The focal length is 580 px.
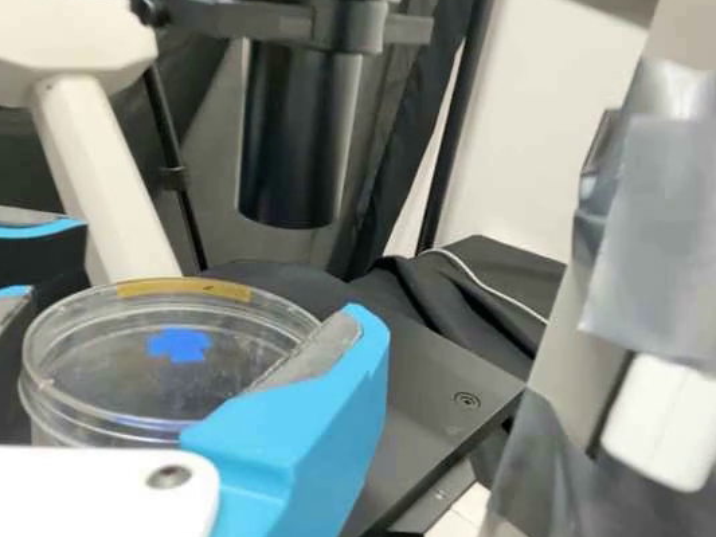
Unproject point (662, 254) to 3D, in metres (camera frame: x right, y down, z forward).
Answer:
(0.065, -0.003, 0.126)

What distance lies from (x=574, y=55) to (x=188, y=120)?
59.2 centimetres

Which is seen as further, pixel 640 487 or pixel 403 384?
pixel 403 384

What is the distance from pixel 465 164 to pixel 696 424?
0.946 metres

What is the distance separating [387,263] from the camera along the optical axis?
2.742 feet

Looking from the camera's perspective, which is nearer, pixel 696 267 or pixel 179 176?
pixel 696 267

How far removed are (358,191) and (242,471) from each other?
1053mm

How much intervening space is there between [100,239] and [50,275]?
75 mm

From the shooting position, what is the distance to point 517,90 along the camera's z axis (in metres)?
0.941

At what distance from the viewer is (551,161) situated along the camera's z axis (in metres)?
0.938

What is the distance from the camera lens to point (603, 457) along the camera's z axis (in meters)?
0.154

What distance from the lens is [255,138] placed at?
22.3cm

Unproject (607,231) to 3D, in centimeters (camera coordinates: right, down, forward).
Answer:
(5.7, -0.8, 13.5)

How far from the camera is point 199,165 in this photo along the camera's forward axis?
3.129 ft

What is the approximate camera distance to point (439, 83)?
0.992 m

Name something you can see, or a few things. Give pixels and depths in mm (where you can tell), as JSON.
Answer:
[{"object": "clear round petri dish", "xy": [98, 414]}, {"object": "black stage", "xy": [441, 398], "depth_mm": 277}]

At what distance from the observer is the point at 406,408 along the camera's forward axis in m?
0.267

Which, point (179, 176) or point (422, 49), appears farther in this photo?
point (422, 49)
